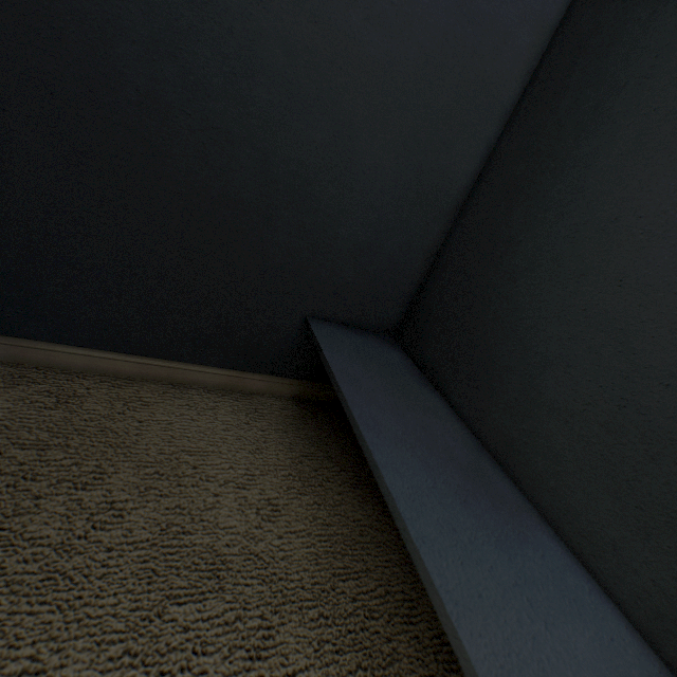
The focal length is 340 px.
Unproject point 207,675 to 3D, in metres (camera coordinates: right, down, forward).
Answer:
(-0.20, 0.51, 0.52)

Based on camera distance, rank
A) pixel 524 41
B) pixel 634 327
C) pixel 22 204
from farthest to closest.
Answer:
pixel 524 41
pixel 22 204
pixel 634 327

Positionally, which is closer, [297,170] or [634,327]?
[634,327]

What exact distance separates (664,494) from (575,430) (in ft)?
0.48

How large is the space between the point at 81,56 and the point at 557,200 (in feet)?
3.25

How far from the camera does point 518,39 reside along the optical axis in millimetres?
827

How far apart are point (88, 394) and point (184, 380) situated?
240 millimetres

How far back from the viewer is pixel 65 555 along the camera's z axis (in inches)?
22.5

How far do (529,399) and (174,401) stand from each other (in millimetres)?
909

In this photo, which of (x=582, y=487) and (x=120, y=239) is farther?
(x=120, y=239)

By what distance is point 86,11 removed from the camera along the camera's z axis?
0.60 metres

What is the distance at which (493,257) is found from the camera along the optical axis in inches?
34.4

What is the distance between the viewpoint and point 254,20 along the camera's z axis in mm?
668

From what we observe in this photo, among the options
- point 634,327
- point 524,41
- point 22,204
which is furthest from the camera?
point 524,41

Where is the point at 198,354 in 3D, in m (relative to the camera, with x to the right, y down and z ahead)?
(-0.42, 0.05, 1.01)

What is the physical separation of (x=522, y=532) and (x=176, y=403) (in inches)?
34.6

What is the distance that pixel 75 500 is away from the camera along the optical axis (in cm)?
65

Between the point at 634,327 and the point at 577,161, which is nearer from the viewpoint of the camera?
the point at 634,327

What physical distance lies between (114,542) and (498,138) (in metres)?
1.30

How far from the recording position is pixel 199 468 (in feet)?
2.67

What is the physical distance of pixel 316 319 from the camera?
41.7 inches

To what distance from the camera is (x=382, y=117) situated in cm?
83

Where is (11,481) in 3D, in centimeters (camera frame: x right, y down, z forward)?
(-61, 27, 63)
